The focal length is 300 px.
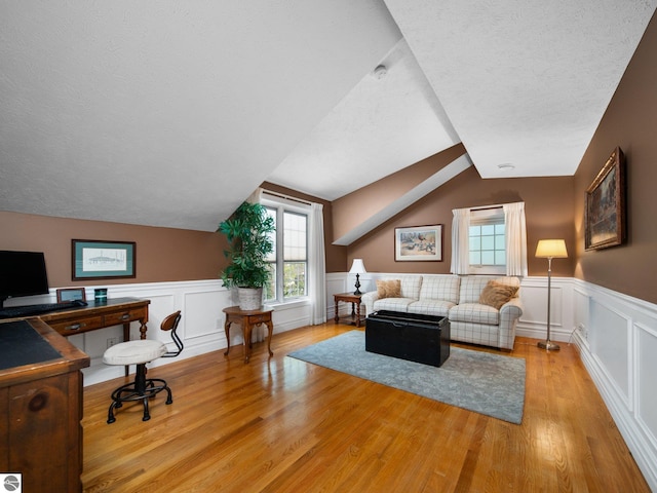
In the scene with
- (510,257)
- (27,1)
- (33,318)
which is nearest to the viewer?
(27,1)

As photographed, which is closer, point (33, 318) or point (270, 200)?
point (33, 318)

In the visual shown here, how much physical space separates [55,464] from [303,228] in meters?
4.58

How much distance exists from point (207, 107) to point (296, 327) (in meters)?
3.68

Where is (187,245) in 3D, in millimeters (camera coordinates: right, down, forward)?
(-1718, -6, 3635)

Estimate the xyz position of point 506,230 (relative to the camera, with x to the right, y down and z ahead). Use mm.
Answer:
(2727, -244, 4574)

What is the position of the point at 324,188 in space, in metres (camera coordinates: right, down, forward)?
(-0.06, -1.02, 5.25)

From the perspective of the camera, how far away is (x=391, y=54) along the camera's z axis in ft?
8.35

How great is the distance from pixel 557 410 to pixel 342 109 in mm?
3370

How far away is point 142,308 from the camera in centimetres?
281

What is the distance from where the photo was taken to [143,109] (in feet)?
7.06

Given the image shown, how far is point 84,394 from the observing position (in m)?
2.63

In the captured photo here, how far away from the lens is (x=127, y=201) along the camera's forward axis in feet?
9.48

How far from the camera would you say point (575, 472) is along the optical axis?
1.67m

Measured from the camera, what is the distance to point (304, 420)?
2.20 m

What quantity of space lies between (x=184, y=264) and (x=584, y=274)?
4.71 meters

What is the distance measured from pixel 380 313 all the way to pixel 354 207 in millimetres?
2284

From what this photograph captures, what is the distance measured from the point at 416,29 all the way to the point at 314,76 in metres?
0.88

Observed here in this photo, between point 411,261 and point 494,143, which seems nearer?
point 494,143

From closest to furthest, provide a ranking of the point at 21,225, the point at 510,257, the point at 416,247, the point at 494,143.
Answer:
the point at 21,225
the point at 494,143
the point at 510,257
the point at 416,247

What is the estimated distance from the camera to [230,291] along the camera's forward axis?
4055mm

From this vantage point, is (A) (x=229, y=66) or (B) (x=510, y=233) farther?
(B) (x=510, y=233)

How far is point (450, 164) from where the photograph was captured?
455 centimetres
